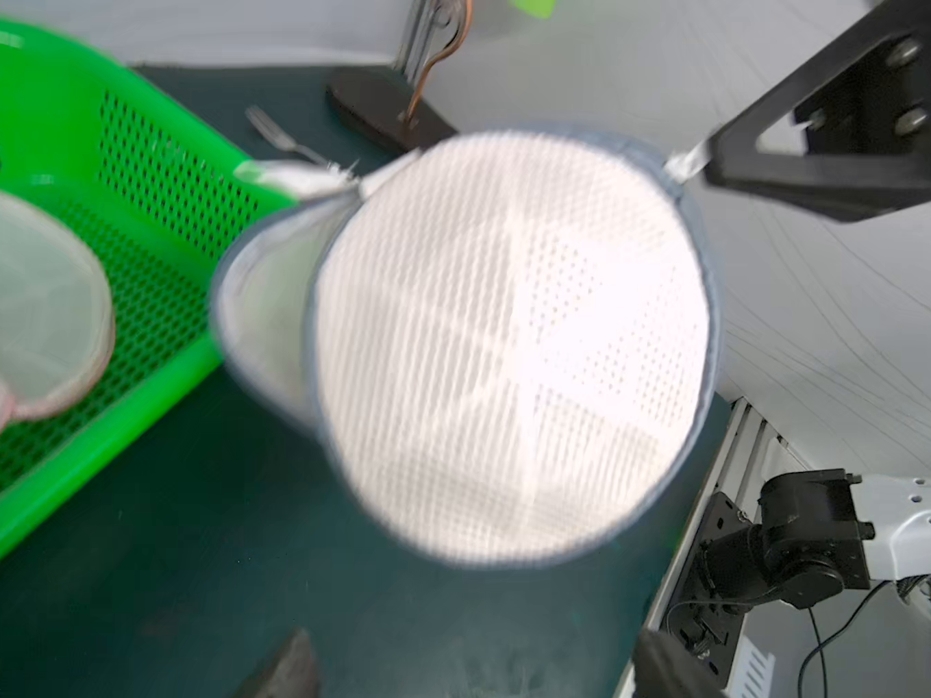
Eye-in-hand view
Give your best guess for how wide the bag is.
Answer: 0.137 m.
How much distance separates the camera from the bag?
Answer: 0.143 m.
